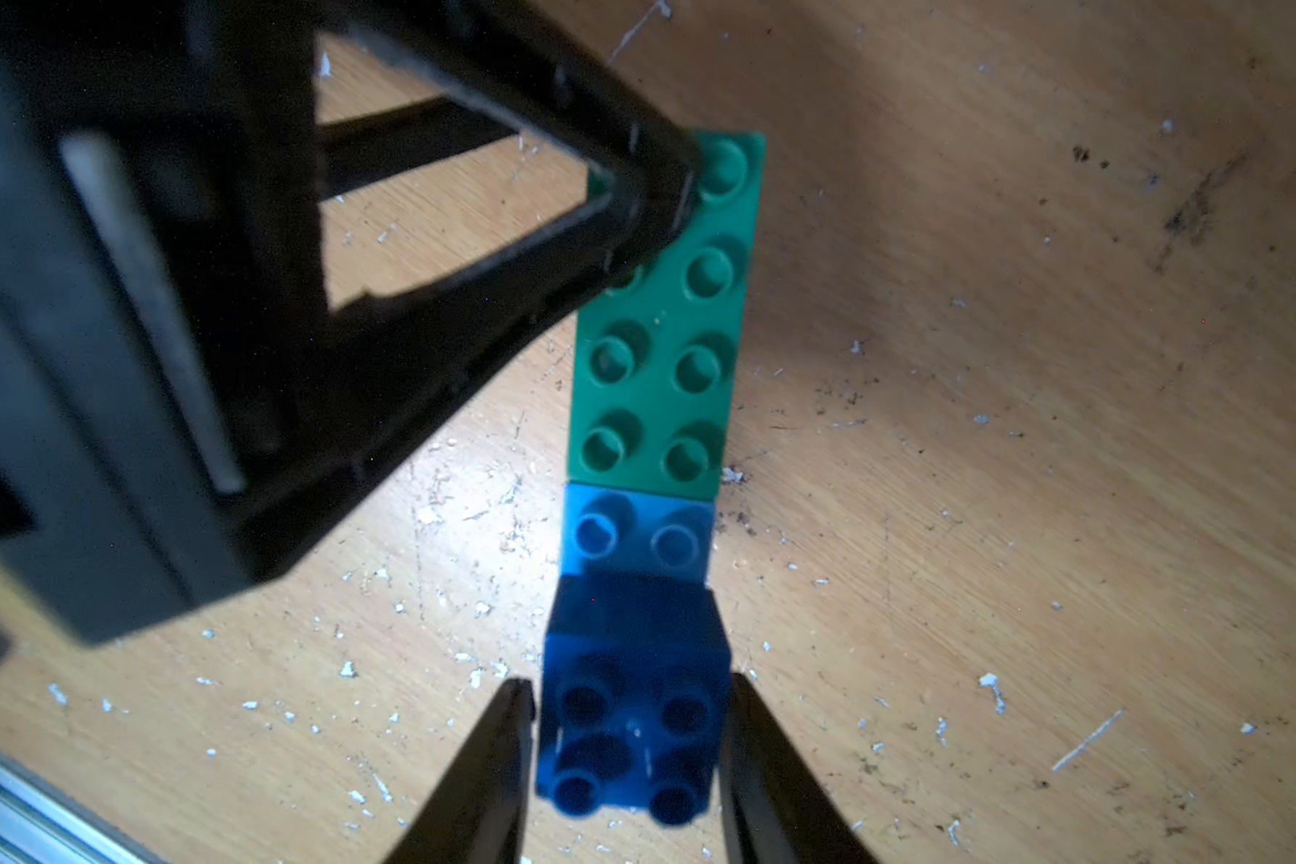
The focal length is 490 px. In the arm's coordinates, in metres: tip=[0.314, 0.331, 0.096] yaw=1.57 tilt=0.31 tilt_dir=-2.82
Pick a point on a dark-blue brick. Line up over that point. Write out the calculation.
Dark-blue brick: at (632, 717)
Spot straight below the gripper: (609, 705)
Error right in the image ~ 0.005 m
Error up in the image ~ 0.005 m (measured in the arm's xy plane; from this camera angle, the point appears below the landing spot)
Image right, in the arm's axes = (cos(yaw), sin(yaw)) = (cos(1.57), sin(1.57)) = (0.001, 1.000)
Image up, in the arm's axes = (-sin(yaw), cos(yaw)) = (-1.000, 0.001)
Move = error right * image right + error up * image up = 0.005 * (0.001, 1.000) + 0.005 * (-1.000, 0.001) = (-0.005, 0.005) m
Target = tip + move = (0.314, 0.331) + (-0.005, 0.005) = (0.309, 0.336) m
Distance to move = sqrt((-0.005)**2 + 0.005**2) = 0.007 m
Lined up before the move (within 0.02 m)? 0.007 < 0.02, so yes
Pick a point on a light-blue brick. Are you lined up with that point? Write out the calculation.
Light-blue brick: at (637, 532)
Spot straight below the gripper: (609, 705)
Error right in the image ~ 0.005 m
Error up in the image ~ 0.030 m
Image right, in the arm's axes = (cos(yaw), sin(yaw)) = (cos(1.57), sin(1.57)) = (0.001, 1.000)
Image up, in the arm's axes = (-sin(yaw), cos(yaw)) = (-1.000, 0.001)
Move = error right * image right + error up * image up = 0.005 * (0.001, 1.000) + 0.030 * (-1.000, 0.001) = (-0.030, 0.005) m
Target = tip + move = (0.314, 0.331) + (-0.030, 0.005) = (0.284, 0.336) m
Distance to move = sqrt((-0.030)**2 + 0.005**2) = 0.030 m
Lined up (within 0.02 m)? 0.030 >= 0.02, so no
